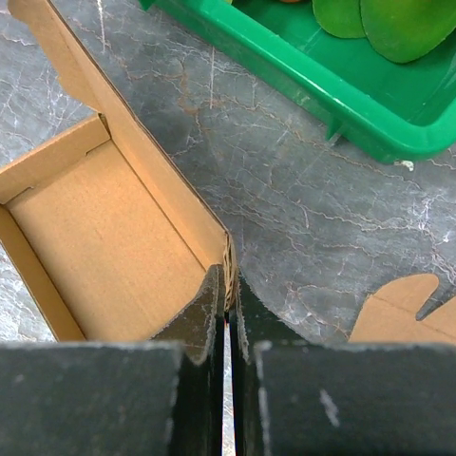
Question: From fingertips to the green vegetable crate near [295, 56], what's the distance?
Answer: ~0.101 m.

Question: How much lateral travel brings the tool tip in line with the cardboard box near [112, 241]?
Answer: Left by 0.068 m.

Question: Quick check: fingertips to the cardboard box near [112, 241], along the approach axis, how far?
Answer: ~0.053 m.

